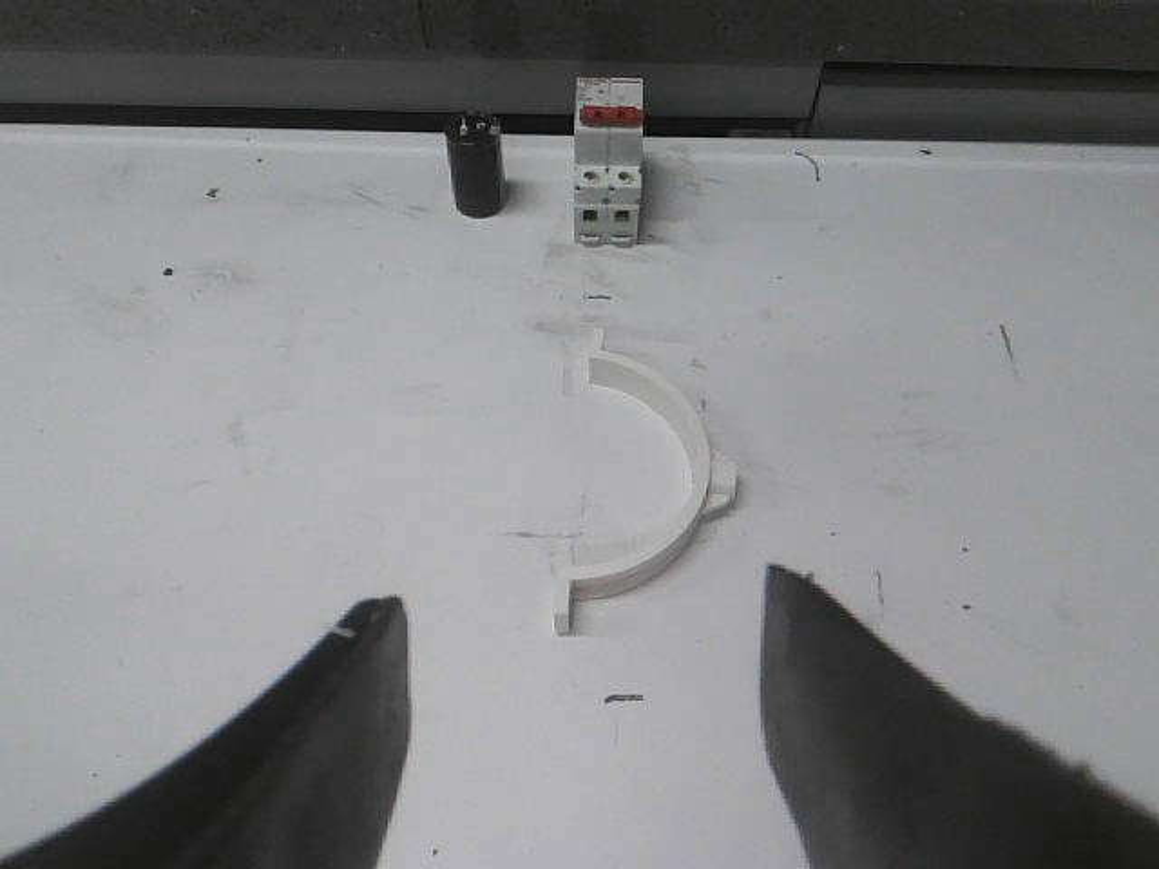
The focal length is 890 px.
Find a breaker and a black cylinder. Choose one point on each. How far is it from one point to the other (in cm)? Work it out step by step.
Breaker: pixel (609, 104), depth ≈ 46.0 cm
Black cylinder: pixel (473, 134), depth ≈ 47.5 cm
Offset across the image ≈ 7.2 cm
Depth offset = 47.5 − 46.0 = 1.5 cm
Distance = √(offset across the image² + depth offset²) = √(7.2² + 1.5²) = 7.4 cm
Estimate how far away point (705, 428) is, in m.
0.40
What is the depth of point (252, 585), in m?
0.38
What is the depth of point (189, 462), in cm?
41.7
